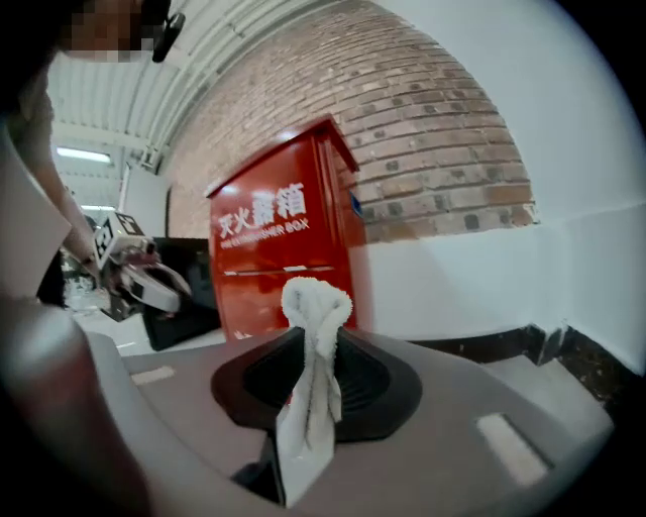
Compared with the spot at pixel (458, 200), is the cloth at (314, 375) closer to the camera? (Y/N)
Y.
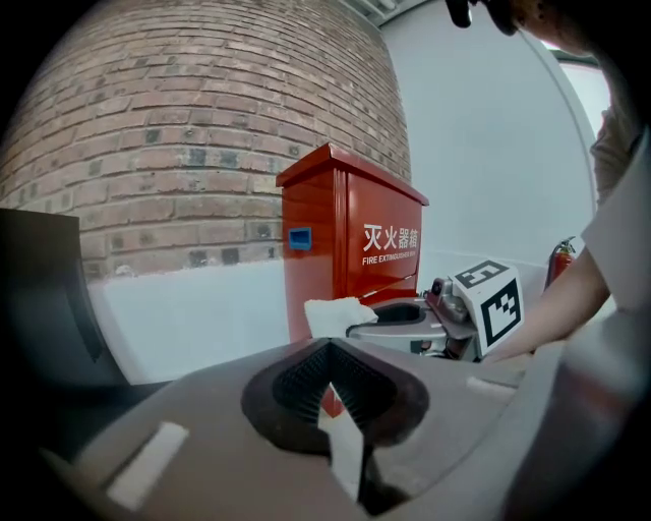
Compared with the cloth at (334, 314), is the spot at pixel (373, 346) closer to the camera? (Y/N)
Y.
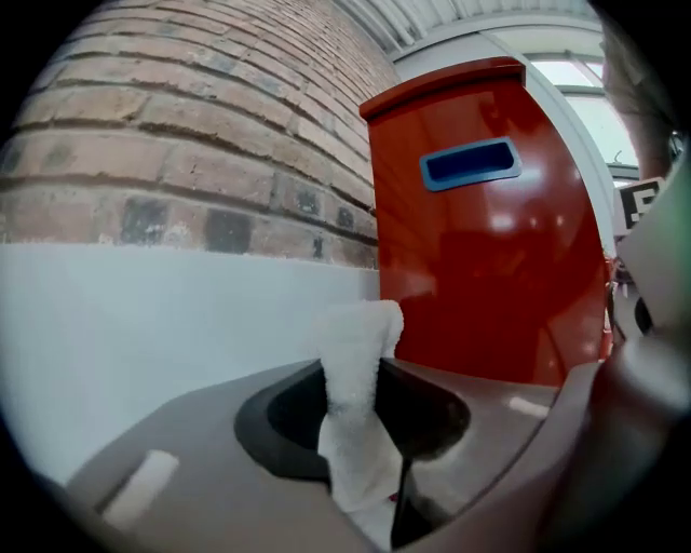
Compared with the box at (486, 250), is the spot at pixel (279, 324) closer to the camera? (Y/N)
N.
